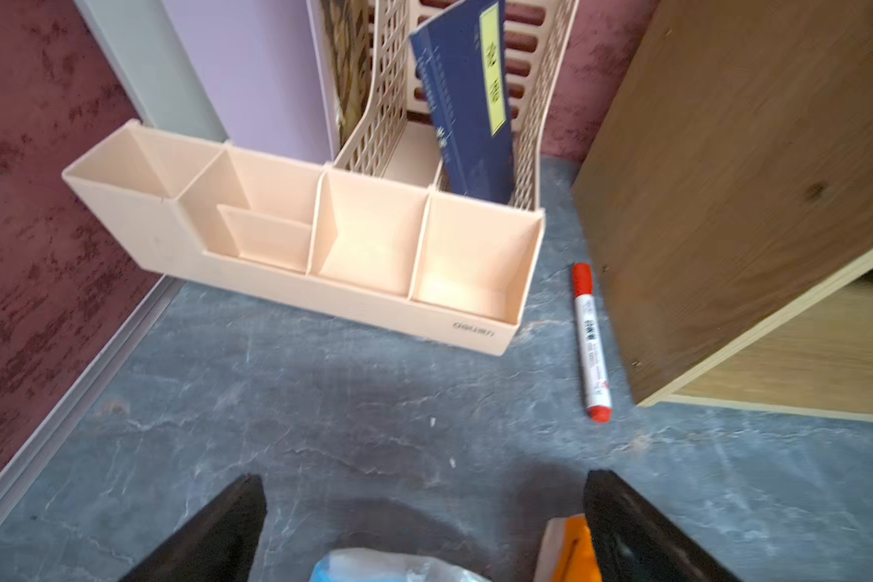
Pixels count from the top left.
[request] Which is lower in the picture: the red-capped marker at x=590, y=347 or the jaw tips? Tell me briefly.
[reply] In the picture, the jaw tips appear lower than the red-capped marker at x=590, y=347.
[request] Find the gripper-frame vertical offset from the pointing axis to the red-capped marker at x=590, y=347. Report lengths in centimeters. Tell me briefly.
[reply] You'd move 7.2 cm down.
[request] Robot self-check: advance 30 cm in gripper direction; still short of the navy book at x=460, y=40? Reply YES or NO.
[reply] NO
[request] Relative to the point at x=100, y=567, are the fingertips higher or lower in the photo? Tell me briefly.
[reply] The fingertips are higher in the photo.
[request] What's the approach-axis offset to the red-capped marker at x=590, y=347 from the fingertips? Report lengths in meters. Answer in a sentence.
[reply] In the pointing direction, the distance still to close between the jaws and the red-capped marker at x=590, y=347 is 0.169 m.
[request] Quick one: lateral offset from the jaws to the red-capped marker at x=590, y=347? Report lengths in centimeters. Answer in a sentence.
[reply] The sideways correction needed to align the end effector with the red-capped marker at x=590, y=347 is 13.7 cm to the right.
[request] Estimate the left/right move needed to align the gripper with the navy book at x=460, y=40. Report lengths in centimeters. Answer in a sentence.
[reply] The lateral offset of the navy book at x=460, y=40 from the gripper fingertips is 2.7 cm to the right.
